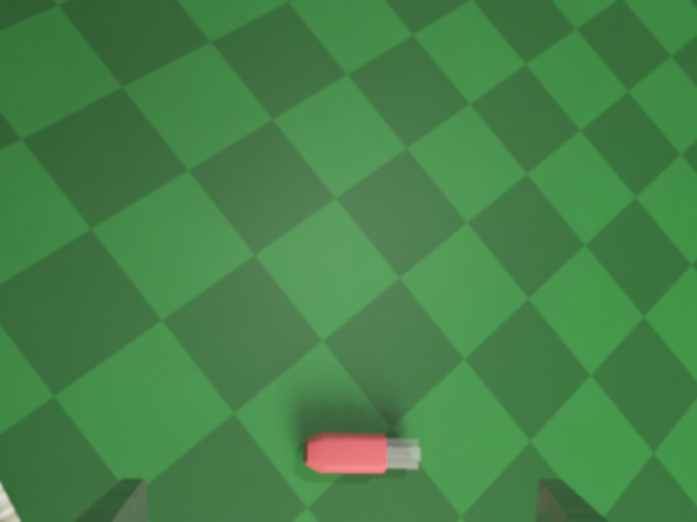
What move in the plane at right angles to the fingers makes the tool tip face the surface at [341, 105] head-on? -> Just 0.0 cm left and 10.9 cm up.
Determine whether the gripper is lined up with the surface at [163, 451] to a tolerance of 3 cm. Reply YES or NO. -> NO.
Gripper fingertips — closer to the plug near [359, 453] or the surface at [417, 521]? -> That would be the plug near [359, 453].
